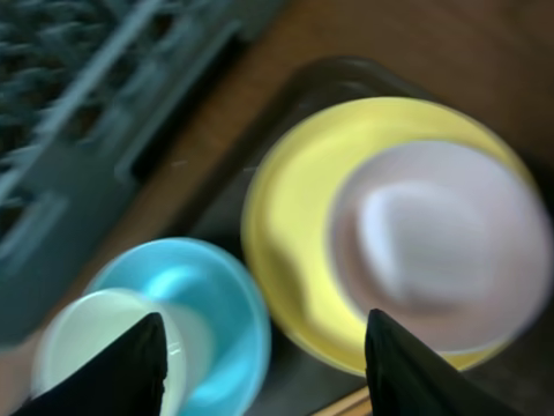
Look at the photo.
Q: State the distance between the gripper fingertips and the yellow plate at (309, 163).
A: Approx. 19.2 cm
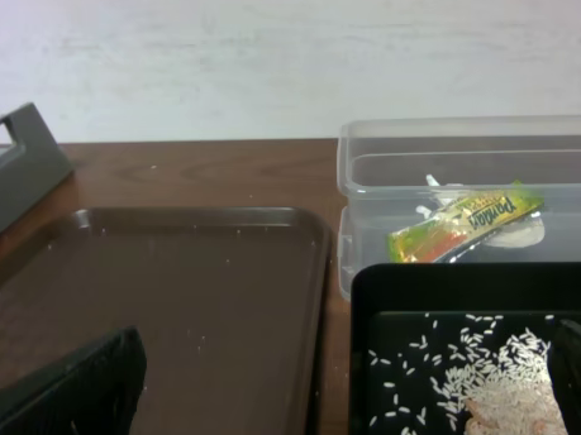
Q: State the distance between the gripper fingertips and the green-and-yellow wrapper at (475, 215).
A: Approx. 28.1 cm
